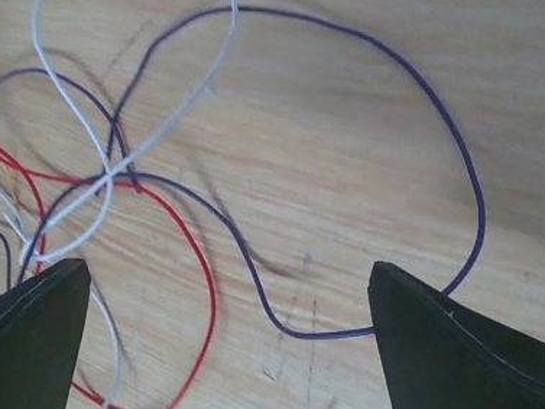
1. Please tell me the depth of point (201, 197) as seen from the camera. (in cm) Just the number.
21.1
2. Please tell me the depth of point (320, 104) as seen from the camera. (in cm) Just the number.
19.0
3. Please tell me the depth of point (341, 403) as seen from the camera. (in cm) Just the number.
19.0
